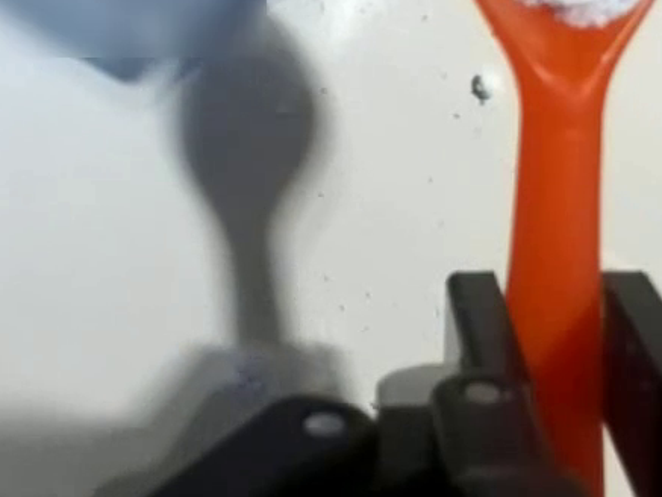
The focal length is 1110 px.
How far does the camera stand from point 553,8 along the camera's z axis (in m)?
0.15

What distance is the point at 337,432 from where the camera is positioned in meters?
0.12

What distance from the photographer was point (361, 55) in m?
0.26

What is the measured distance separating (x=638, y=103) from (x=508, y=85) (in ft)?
0.10

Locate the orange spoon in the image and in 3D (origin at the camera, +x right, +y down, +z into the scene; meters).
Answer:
(562, 91), at (0.033, -0.022, 0.156)

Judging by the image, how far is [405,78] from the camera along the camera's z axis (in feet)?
0.85

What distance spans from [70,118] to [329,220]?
0.214 ft

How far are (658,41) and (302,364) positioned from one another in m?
0.11

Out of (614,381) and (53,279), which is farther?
(53,279)

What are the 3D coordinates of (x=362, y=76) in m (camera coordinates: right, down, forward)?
(0.007, -0.041, 0.260)

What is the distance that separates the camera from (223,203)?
10.39 inches

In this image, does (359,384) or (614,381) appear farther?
(359,384)

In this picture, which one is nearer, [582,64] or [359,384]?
[582,64]

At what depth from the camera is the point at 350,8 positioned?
258 millimetres

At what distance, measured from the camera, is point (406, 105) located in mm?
260

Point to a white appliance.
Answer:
(379, 168)

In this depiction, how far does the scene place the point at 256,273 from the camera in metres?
0.27

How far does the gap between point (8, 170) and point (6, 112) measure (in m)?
0.01

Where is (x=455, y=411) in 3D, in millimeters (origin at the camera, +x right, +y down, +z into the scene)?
(14, 18, 124)
